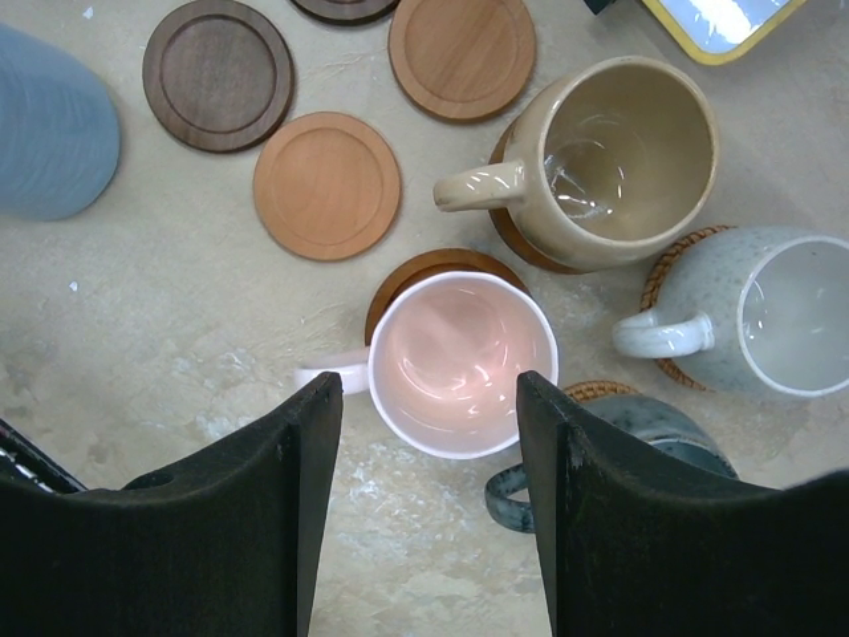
- closer to gripper tips (the tan mug located at (605,173), the brown coaster located at (216,69)): The tan mug
- TCP lateral offset to the woven coaster located at (655,282): Right: 14.3cm
